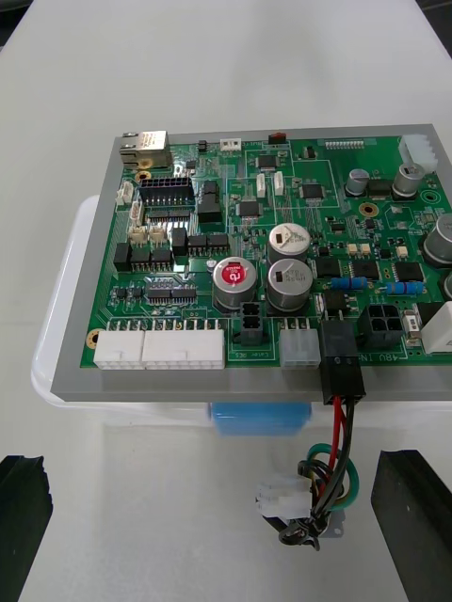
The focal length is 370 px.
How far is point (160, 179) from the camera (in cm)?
19.3
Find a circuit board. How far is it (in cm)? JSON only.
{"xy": [379, 237], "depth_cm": 17.6}
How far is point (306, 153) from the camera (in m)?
0.209
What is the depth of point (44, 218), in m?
0.412
